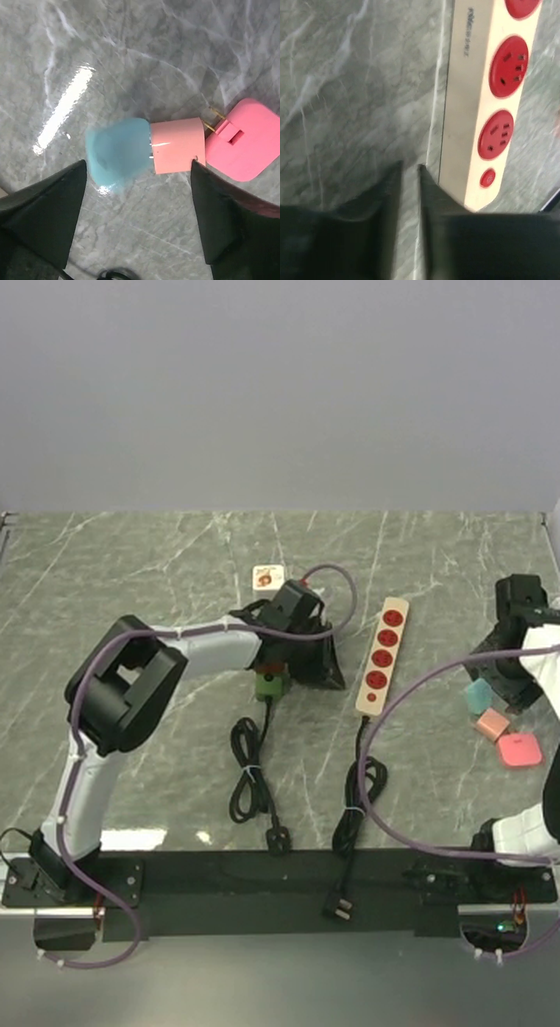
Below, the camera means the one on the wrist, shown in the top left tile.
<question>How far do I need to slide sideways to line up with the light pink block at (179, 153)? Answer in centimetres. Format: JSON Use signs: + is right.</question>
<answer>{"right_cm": 3.2}</answer>
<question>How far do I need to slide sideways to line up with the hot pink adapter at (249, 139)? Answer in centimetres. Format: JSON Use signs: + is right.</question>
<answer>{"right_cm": 9.0}</answer>
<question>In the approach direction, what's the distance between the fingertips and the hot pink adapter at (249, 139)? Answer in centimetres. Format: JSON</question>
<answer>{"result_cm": 3.9}</answer>
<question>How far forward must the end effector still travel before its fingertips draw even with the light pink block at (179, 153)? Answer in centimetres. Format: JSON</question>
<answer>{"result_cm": 2.8}</answer>
